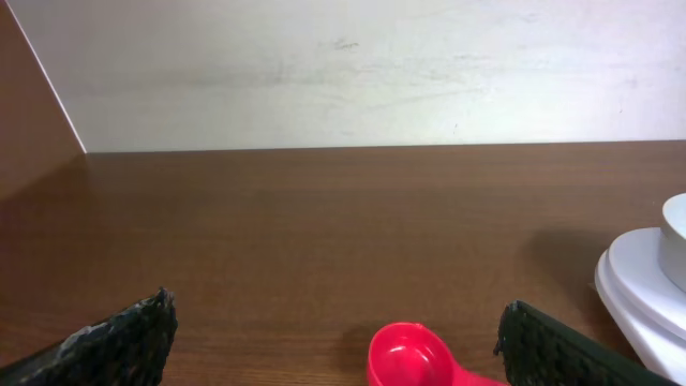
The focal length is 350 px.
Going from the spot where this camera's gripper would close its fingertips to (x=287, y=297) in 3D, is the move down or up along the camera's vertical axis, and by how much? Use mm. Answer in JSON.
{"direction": "down", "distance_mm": 63}

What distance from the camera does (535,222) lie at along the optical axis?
1.317 feet

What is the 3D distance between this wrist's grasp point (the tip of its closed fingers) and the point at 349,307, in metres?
0.225

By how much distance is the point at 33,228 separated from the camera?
0.448m

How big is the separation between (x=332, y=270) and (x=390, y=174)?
8.60 inches

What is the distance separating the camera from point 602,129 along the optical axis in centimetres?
58.6

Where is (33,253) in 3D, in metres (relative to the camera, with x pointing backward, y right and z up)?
(-0.403, -0.363, -0.070)

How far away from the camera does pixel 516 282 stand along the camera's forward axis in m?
0.323

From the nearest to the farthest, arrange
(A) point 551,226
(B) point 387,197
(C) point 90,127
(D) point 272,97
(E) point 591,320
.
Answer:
(E) point 591,320 < (A) point 551,226 < (B) point 387,197 < (D) point 272,97 < (C) point 90,127

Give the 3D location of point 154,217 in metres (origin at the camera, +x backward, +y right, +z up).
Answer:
(-0.455, -0.248, -0.031)

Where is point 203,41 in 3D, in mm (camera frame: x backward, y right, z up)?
(-565, -230, 249)

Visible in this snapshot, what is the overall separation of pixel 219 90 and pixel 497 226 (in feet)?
1.620

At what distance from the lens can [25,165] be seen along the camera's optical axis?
1.844 feet

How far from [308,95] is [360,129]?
0.108 m

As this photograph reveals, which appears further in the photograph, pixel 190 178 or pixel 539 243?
pixel 190 178

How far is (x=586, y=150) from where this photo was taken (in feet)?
1.833

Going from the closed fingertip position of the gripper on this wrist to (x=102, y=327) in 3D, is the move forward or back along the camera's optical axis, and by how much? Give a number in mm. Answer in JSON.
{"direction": "back", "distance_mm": 24}

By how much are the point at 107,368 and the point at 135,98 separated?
0.675 meters

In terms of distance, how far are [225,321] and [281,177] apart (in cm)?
26.7

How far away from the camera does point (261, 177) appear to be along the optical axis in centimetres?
53.6

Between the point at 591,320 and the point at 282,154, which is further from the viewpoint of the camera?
the point at 282,154

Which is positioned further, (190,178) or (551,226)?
(190,178)

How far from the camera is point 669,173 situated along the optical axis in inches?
19.03

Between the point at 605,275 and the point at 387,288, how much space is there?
7.37 inches

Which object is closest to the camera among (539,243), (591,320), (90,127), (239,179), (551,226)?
(591,320)

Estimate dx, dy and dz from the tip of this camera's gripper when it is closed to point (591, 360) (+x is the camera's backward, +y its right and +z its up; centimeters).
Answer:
(3.0, 4.8, 0.2)

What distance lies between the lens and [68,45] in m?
0.584
